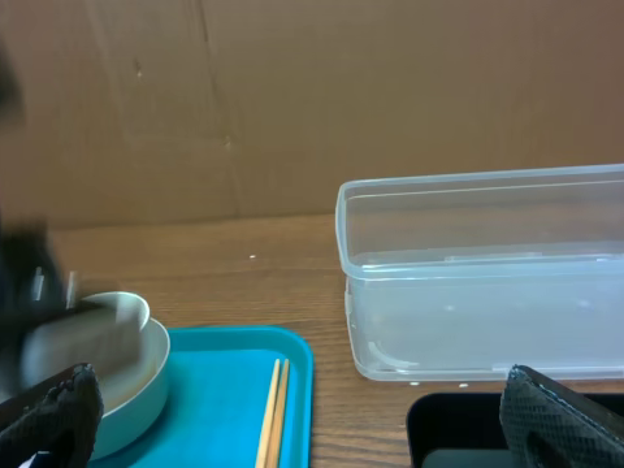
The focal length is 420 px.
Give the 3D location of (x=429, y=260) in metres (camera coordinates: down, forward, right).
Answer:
(0.031, 0.488, 0.135)

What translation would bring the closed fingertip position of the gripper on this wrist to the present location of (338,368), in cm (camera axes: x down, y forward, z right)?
(7.8, 25.9, 2.5)

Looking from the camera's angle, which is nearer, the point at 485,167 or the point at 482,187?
the point at 482,187

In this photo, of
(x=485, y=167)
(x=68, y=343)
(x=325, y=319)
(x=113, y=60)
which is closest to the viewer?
(x=68, y=343)

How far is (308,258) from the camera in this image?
0.528 m

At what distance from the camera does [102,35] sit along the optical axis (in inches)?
21.08

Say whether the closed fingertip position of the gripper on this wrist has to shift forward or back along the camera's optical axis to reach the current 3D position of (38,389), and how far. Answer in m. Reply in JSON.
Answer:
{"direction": "back", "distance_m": 0.019}

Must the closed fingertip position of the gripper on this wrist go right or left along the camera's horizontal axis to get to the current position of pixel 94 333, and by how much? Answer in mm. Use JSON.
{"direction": "left", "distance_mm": 139}

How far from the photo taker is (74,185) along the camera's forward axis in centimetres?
64.1

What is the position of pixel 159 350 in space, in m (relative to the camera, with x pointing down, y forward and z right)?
(0.084, 0.301, -0.111)

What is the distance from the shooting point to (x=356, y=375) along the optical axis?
0.346 m

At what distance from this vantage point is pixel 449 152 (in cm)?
59.2

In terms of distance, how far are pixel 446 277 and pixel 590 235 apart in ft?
0.922

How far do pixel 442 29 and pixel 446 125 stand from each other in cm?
12.0

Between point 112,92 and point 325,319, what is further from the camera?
point 112,92

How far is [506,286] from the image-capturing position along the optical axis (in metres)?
0.303

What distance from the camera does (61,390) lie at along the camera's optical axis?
0.261 feet

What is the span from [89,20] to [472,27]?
482 millimetres

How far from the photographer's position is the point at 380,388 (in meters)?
0.332

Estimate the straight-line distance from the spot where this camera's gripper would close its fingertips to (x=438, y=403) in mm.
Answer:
199

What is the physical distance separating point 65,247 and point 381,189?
0.477 metres

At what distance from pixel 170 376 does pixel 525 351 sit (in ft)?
0.979

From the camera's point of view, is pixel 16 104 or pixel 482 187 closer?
pixel 482 187

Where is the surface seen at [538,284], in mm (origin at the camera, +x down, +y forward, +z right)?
(36, 303, 161)

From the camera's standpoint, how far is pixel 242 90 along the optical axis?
1.843ft

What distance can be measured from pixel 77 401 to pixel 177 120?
1.822 ft

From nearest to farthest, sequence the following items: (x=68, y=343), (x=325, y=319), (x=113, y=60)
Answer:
1. (x=68, y=343)
2. (x=325, y=319)
3. (x=113, y=60)
